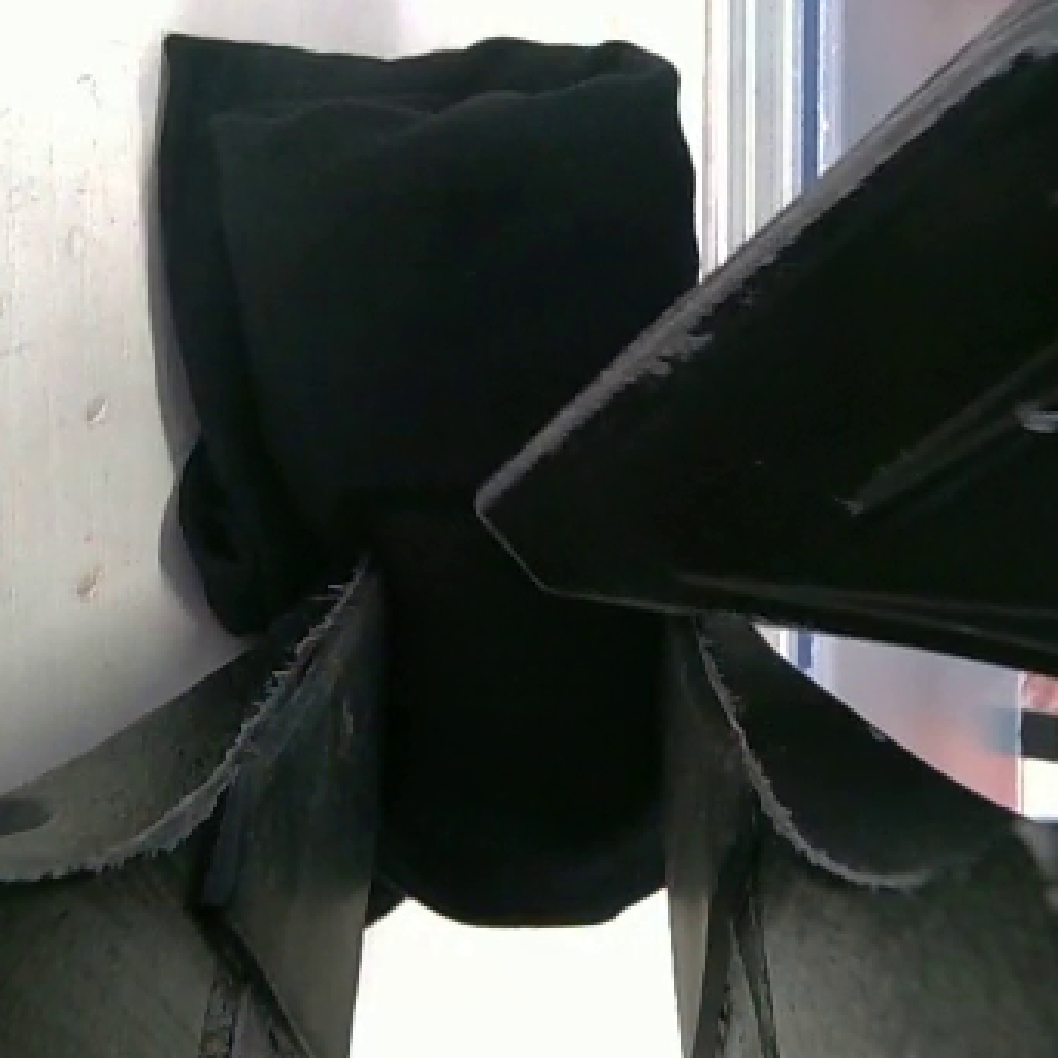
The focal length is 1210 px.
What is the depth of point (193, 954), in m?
0.067
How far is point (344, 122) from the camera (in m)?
0.129
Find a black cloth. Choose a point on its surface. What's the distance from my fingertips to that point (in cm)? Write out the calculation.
Where the fingertips would meet: pixel (528, 571), depth ≈ 14.8 cm
Black cloth: pixel (412, 245), depth ≈ 12.7 cm
Forward = object depth - fingertip depth = 12.7 - 14.8 = -2.1 cm
Right of the fingertips ≈ -1.1 cm
Down from the fingertips ≈ -3.8 cm
Total distance = √(forward² + right² + down²) = √((-2.1)² + (-1.1)² + (-3.8)²) = 4.5 cm
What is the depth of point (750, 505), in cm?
10.6
